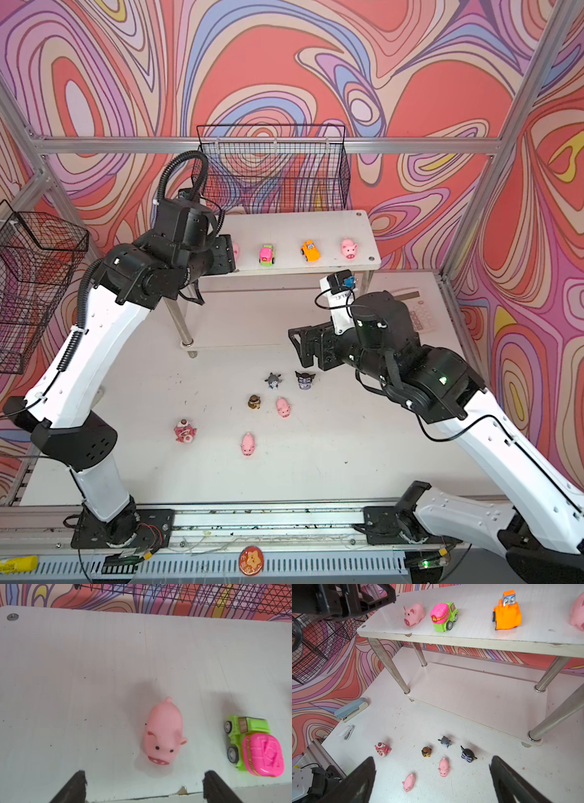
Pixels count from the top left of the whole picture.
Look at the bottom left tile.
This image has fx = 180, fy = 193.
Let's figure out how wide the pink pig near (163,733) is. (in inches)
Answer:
About 1.3 in across.
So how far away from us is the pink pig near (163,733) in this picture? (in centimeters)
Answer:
Maybe 14.0 cm.
